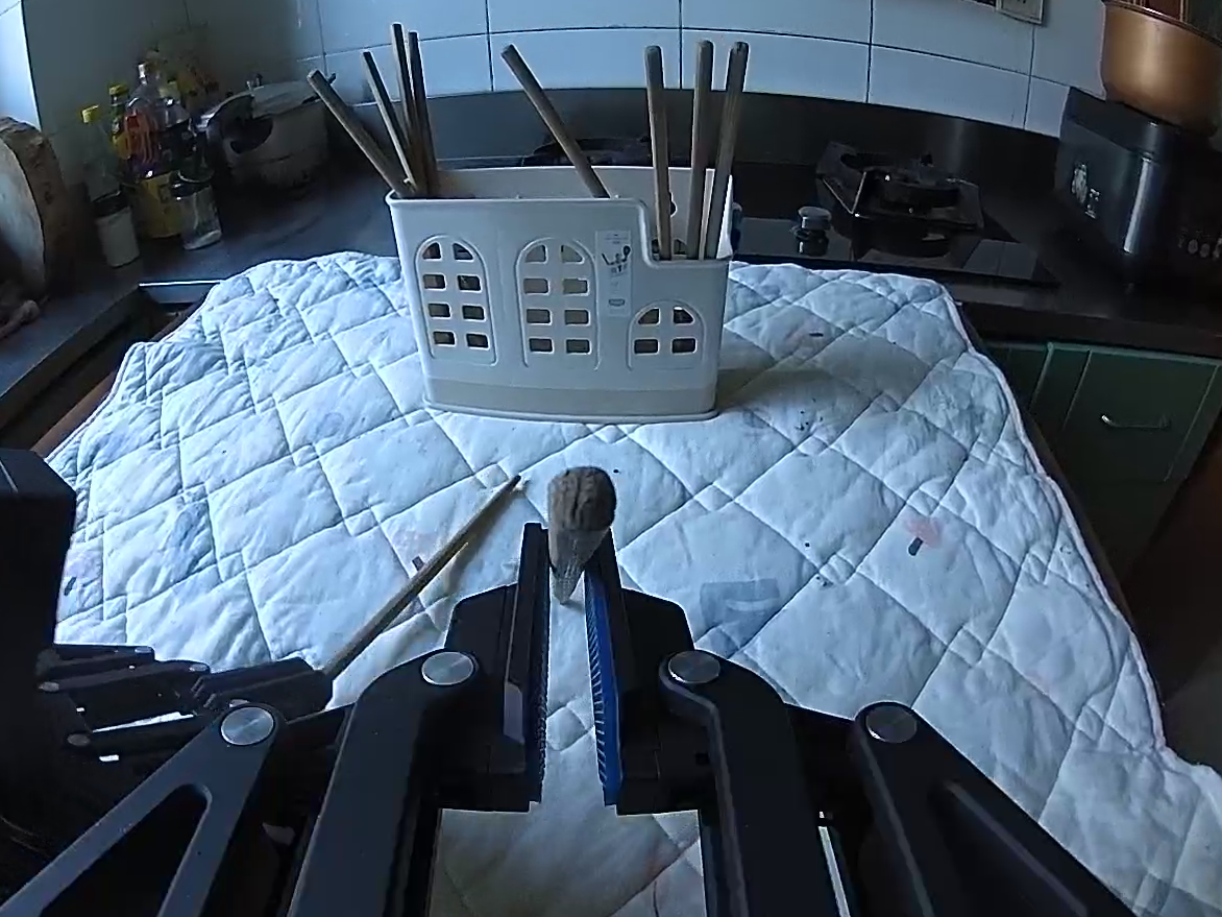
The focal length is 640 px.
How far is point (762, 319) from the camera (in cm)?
49.5
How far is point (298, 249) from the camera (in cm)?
77.6
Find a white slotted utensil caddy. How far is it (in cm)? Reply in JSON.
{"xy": [545, 308], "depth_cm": 36.3}
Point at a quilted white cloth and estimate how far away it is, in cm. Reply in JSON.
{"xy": [863, 533], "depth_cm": 30.3}
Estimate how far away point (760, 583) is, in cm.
28.5
